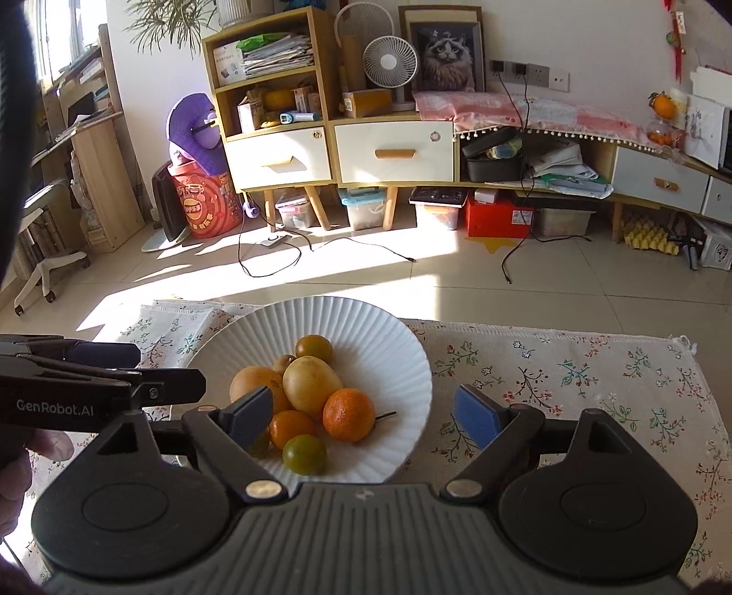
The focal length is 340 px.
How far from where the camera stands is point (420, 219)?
3.640ft

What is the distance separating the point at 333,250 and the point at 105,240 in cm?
128.8

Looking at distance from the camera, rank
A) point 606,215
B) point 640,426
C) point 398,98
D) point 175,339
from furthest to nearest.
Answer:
1. point 606,215
2. point 398,98
3. point 175,339
4. point 640,426

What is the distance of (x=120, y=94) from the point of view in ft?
3.614

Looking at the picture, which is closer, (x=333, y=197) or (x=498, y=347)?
(x=498, y=347)

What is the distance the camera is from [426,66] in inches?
36.78

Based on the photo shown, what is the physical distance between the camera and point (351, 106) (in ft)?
2.870

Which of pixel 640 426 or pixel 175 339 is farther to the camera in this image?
pixel 175 339

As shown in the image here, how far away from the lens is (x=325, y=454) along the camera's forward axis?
202 millimetres

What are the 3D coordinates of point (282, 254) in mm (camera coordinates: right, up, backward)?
(-267, 187, -1109)

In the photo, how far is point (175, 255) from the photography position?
4.063 feet

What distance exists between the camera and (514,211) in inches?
38.69

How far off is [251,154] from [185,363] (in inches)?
36.39

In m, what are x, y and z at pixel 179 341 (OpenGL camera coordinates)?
(-0.210, -0.035, -0.348)

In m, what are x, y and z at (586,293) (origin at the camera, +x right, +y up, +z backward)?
(0.630, 0.048, -0.810)

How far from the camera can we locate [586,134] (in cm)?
75.9

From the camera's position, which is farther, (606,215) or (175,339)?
(606,215)

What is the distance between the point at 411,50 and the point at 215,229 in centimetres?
100.4

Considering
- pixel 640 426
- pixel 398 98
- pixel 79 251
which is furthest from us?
pixel 79 251

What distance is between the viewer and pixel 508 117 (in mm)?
801

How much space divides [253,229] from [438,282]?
2.534 ft

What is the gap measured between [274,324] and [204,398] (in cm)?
9.7

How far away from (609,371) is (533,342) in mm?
86
